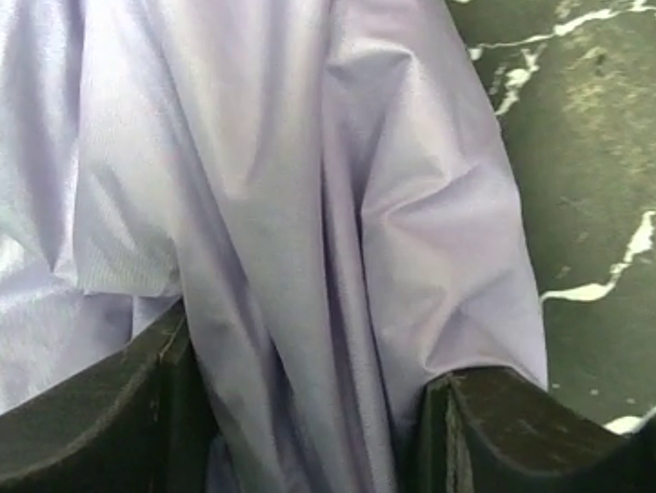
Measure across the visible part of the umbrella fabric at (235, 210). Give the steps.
True span ≈ 7.2 cm
Edge pixels: (55, 273), (494, 121)
Apparent span = sqrt((494 - 55)^2 + (273 - 121)^2) = 465 px
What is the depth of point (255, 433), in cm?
11.2
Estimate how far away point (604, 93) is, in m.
0.165
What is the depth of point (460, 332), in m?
0.111
